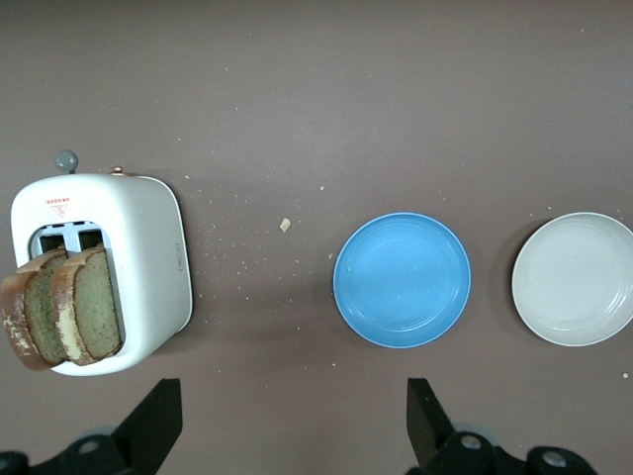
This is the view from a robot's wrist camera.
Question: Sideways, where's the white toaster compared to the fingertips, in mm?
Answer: About 201 mm left.

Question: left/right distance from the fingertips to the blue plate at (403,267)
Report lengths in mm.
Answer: About 132 mm right.

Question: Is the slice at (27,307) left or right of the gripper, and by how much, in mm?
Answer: It comes to 254 mm left.

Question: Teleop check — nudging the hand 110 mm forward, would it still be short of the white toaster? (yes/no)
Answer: Yes.

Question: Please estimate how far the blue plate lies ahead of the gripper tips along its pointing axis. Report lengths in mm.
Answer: Roughly 399 mm.

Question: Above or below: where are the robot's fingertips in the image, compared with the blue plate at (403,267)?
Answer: The robot's fingertips appear below the blue plate at (403,267) in the image.

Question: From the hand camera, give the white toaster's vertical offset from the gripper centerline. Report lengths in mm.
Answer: I'd say 74 mm up.

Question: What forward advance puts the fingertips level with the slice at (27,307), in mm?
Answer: 178 mm from the fingertips.

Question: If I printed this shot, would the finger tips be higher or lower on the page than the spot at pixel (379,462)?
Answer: The finger tips are higher in the shot.

